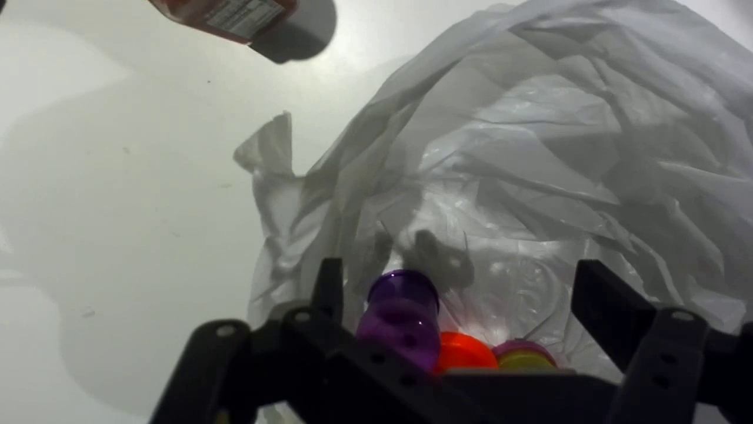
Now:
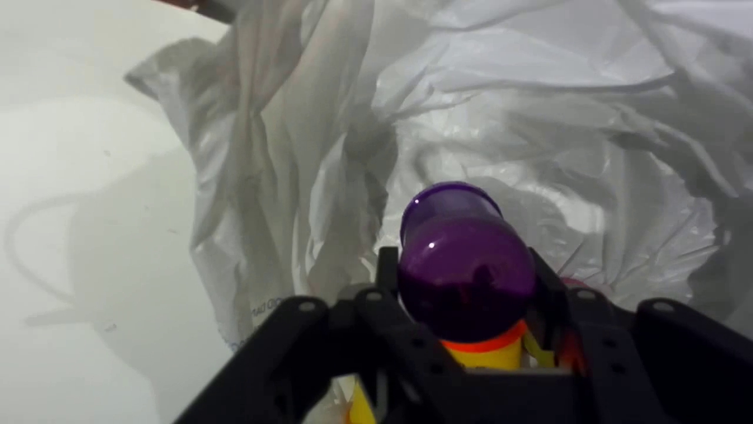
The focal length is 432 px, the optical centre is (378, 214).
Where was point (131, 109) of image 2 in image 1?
[163, 115]
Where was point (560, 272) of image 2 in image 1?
[528, 336]
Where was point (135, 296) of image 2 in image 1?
[125, 288]
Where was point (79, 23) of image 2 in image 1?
[129, 25]
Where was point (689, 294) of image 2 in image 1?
hidden
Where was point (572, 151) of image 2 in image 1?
[559, 240]
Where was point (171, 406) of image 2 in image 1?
[138, 395]
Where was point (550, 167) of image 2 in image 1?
[538, 248]
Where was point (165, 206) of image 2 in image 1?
[176, 211]
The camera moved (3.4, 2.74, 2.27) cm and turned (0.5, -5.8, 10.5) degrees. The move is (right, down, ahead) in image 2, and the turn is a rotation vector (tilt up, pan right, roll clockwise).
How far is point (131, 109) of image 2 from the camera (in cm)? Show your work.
In image 1: (163, 115)
Lens distortion: small
Corrected for the turn = (163, 115) rotated by (-0.5, 5.8, -10.5) degrees = (202, 158)
Parallax in x = 202 − 131 = 71 px
Pixels from centre = 202 − 378 = -176 px
Depth = (focal length × move right − pixels from centre × move ahead) ÷ parallax = (432 × 3.4 − (-176) × 2.27) ÷ 71 = (1468.8 − (-399.52)) ÷ 71 = 1868.32 ÷ 71 = 26.3 cm
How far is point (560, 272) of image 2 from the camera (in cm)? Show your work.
In image 1: (528, 336)
Lens distortion: small
Corrected for the turn = (528, 336) rotated by (-0.5, 5.8, -10.5) degrees = (601, 311)
Parallax in x = 601 − 560 = 41 px
Pixels from centre = 601 − 378 = 223 px
Depth = (focal length × move right − pixels from centre × move ahead) ÷ parallax = (432 × 3.4 − 223 × 2.27) ÷ 41 = (1468.8 − 506.21) ÷ 41 = 962.59 ÷ 41 = 23.5 cm
